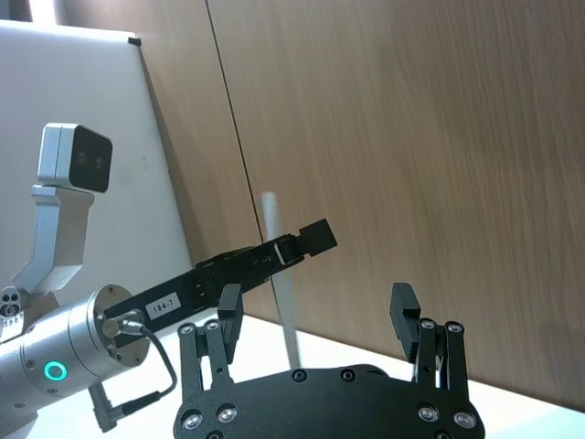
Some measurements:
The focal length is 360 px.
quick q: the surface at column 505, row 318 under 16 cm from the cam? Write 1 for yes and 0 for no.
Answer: 0
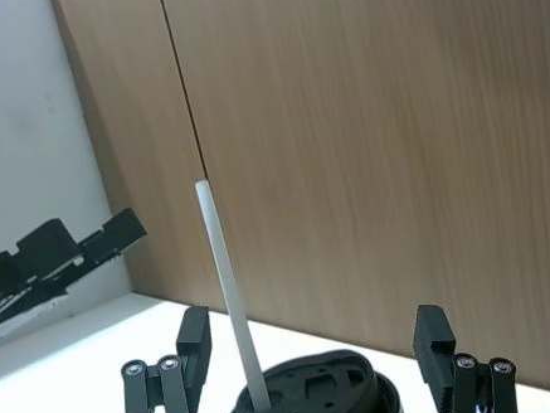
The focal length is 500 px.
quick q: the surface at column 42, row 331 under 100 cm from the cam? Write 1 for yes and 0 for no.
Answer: 1
